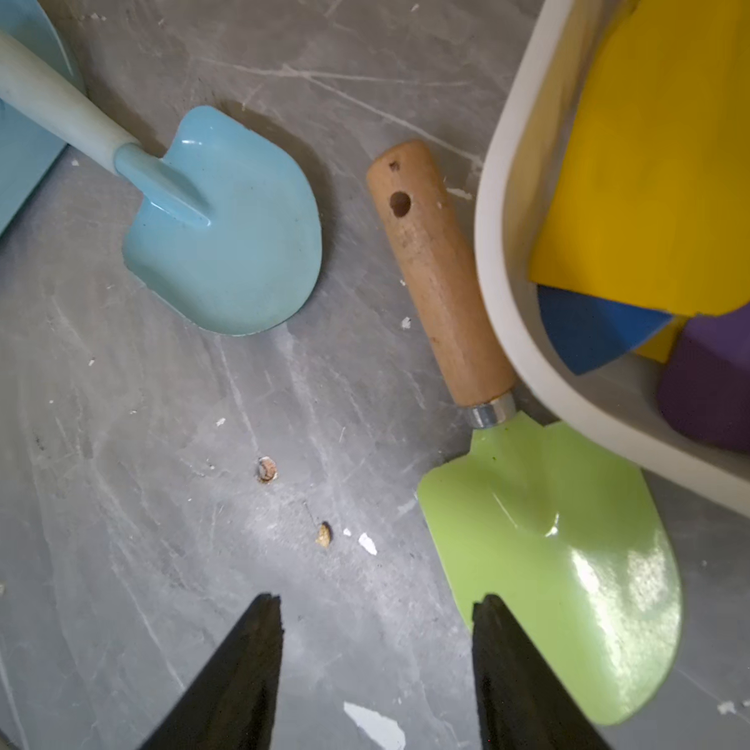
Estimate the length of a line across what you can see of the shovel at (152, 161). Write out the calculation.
True size ≈ 17.0 cm
Edge pixels: (19, 42), (306, 299)
Size in pixels = √((306 - 19)² + (299 - 42)²) = 385 px
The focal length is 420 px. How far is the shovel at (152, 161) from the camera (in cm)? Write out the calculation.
Depth = focal length · true size / size in pixels = 420 · 17.0 / 385 = 18.5 cm
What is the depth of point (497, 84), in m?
0.157
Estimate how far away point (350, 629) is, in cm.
17.2
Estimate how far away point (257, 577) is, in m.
0.182
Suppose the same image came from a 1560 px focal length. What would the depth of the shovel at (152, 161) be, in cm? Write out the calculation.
Depth = focal length · true size / size in pixels = 1560 · 17.0 / 385 = 68.9 cm
